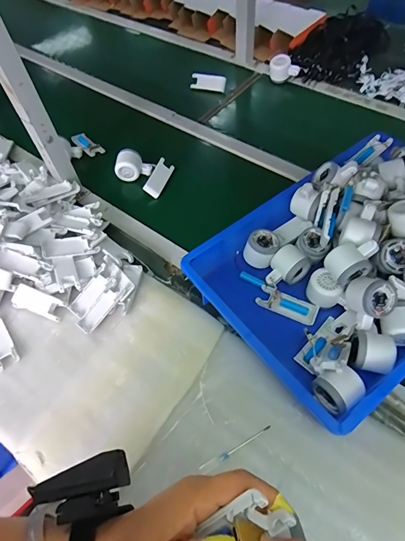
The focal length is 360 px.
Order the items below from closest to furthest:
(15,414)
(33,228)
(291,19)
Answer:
(15,414) < (33,228) < (291,19)

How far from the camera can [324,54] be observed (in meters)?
1.06

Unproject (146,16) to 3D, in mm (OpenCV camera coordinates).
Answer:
(-212, -960, 1348)

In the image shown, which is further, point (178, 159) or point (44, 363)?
point (178, 159)

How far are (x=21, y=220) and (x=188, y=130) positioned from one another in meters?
0.52

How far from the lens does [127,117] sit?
1.05 meters

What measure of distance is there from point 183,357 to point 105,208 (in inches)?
15.46

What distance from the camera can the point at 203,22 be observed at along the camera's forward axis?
3.976 feet

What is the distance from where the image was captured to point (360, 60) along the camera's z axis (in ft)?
3.44

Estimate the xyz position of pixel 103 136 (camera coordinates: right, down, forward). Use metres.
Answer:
(-0.300, -0.405, 1.078)

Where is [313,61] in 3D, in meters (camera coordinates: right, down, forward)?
(0.330, -0.616, 1.053)

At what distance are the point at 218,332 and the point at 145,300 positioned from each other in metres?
0.15

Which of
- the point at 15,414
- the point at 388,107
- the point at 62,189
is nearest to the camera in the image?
the point at 15,414

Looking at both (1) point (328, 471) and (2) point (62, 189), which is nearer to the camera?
(1) point (328, 471)

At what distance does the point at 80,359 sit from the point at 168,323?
16.1cm

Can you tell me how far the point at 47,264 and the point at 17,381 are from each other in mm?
211

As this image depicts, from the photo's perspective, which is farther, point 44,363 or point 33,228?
point 33,228

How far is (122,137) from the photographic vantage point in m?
1.08

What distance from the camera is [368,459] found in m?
0.50

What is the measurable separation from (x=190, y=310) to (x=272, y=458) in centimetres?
26.0

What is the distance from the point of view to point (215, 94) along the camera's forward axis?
1.07 meters

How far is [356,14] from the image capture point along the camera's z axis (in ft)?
3.77

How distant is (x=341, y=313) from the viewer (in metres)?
0.61
